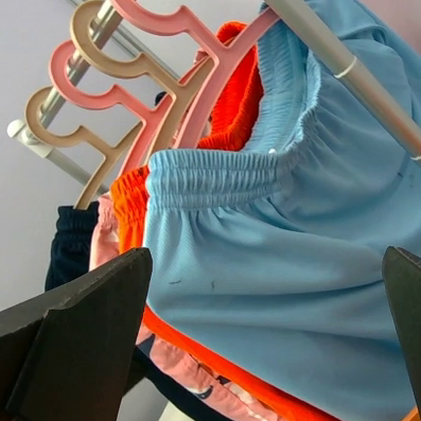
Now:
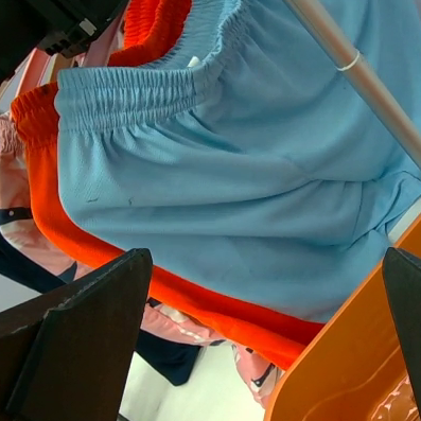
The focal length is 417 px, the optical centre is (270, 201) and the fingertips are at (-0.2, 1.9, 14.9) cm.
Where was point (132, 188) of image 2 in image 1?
[215, 270]
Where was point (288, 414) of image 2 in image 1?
out of view
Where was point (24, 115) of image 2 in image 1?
[121, 194]
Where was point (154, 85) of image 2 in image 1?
[241, 168]
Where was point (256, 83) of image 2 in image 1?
[328, 178]
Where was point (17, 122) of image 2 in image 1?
[115, 201]
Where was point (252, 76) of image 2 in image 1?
[324, 172]
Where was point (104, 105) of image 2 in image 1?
[194, 185]
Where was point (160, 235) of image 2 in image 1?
[239, 326]
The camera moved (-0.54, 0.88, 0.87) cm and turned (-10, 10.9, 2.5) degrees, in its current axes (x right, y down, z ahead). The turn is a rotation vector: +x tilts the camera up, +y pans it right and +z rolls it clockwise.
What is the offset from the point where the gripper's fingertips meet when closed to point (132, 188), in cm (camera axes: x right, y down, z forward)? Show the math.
In image 1: (215, 270)
Lens distortion: too large to triangulate
Estimated depth ≈ 27.5 cm
Right of the camera = (x − centre x) × depth / focal length = (132 − 270) × 27.5 / 417 = -9.1 cm
Down from the camera = (y − centre y) × depth / focal length = (188 − 201) × 27.5 / 417 = -0.9 cm
Offset = (right, down, depth) − fingertips = (-9.1, -0.9, 27.5) − (-0.2, 1.9, 14.9) = (-8.9, -2.8, 12.6) cm
Would the fingertips close on that exact spot? no
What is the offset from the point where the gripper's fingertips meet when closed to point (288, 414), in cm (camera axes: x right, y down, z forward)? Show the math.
In image 1: out of view, so can't triangulate
Estimated depth ≈ 35.6 cm
Right of the camera = (x − centre x) × depth / focal length = (288 − 270) × 35.6 / 417 = 1.5 cm
Down from the camera = (y − centre y) × depth / focal length = (414 − 201) × 35.6 / 417 = 18.2 cm
Offset = (right, down, depth) − fingertips = (1.5, 18.2, 35.6) − (-0.2, 1.9, 14.9) = (1.7, 16.3, 20.7) cm
Would the fingertips close on that exact spot? no
